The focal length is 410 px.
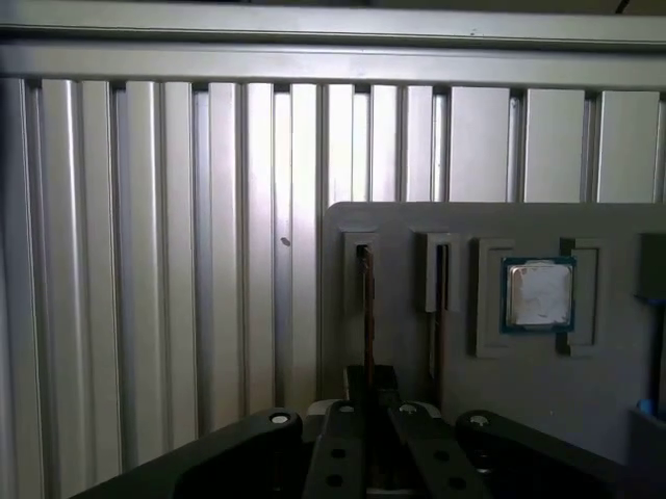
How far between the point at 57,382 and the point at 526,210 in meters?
0.251

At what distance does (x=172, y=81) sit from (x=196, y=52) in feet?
0.060

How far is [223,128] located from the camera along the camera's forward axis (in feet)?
0.659

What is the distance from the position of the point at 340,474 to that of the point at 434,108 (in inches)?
7.04

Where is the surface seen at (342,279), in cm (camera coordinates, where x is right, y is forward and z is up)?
(0.5, 20.2, -1.2)

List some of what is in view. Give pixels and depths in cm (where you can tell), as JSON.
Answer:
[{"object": "processor chip", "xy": [538, 294], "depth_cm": 19.5}, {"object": "slatted table", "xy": [157, 261], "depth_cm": 20.4}, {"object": "grey tray", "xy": [416, 222], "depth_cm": 20.1}, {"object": "ram", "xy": [366, 301]}]

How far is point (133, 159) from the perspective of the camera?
0.656 feet

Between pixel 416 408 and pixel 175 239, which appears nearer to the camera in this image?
pixel 416 408

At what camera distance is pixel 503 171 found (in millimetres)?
208

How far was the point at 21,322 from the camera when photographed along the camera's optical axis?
0.666ft

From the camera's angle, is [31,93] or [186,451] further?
[31,93]

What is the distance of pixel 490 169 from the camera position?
0.207m

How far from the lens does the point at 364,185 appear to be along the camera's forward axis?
0.675 feet

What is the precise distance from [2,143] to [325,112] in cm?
15.7

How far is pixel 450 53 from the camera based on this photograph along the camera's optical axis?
0.207 meters

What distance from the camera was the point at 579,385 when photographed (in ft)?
0.692

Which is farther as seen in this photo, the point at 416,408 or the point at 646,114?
the point at 646,114

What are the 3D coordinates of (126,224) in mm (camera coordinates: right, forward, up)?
(-103, 203, 15)
